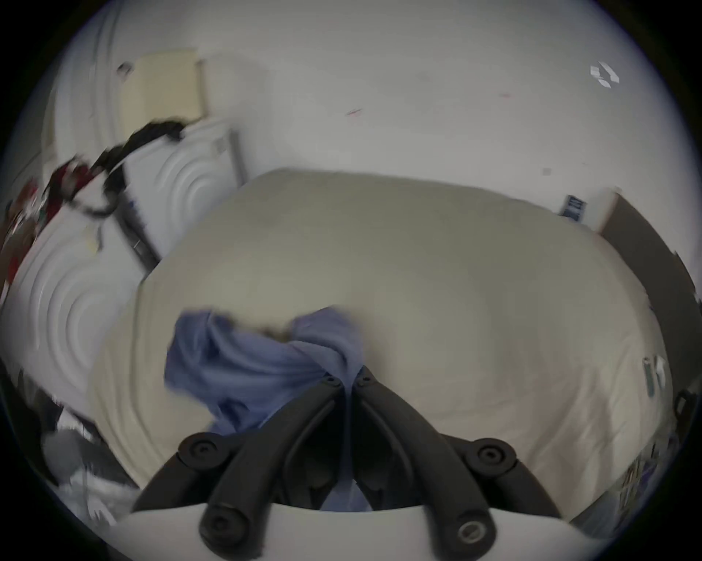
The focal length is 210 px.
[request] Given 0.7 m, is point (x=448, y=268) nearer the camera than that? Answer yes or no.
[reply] Yes
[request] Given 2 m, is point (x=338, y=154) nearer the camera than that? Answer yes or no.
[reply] Yes
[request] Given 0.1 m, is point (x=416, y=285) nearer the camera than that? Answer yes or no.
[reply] No
